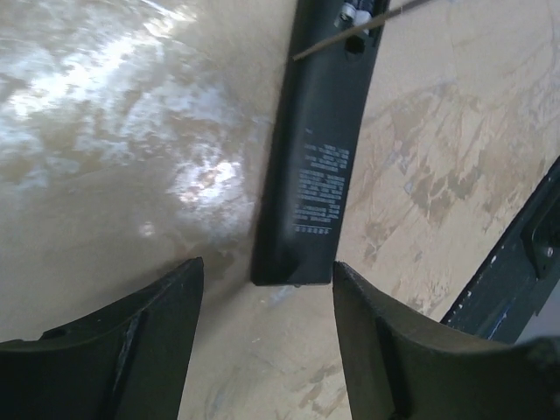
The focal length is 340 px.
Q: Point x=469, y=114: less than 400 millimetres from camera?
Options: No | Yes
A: Yes
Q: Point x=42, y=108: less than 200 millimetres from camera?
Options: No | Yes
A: Yes
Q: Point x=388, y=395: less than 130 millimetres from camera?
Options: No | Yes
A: Yes
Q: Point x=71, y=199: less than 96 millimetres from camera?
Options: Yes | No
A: No
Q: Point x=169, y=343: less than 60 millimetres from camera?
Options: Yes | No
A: No
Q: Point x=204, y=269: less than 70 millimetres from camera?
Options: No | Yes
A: No
